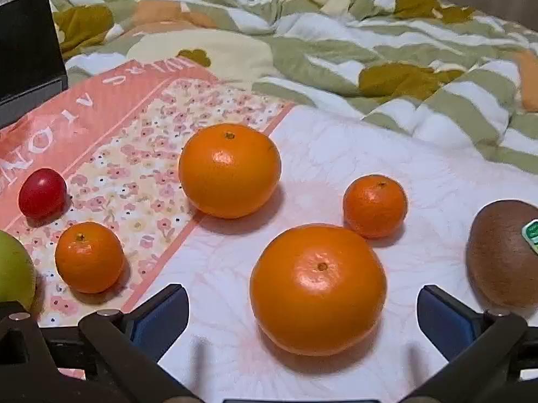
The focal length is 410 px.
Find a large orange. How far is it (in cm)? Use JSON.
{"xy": [318, 288], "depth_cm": 15.4}
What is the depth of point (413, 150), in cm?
28.4
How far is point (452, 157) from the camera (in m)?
0.281
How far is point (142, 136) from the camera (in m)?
0.286
